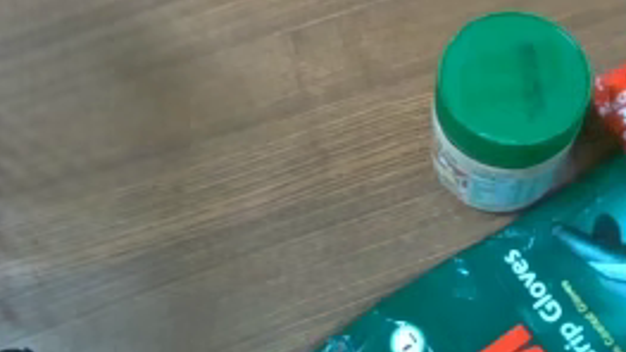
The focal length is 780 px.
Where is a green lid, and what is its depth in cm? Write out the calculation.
Location: (510, 84)
Edges: (512, 13), (512, 167)
Span in the image = 167 - 13 = 154 px
Physical span ≈ 6.8 cm
Depth = focal length × physical span / span in the image = 780 × 6.8 / 154 = 34.4 cm
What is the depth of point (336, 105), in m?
0.41
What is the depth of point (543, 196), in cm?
39.1
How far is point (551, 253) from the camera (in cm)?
36.4
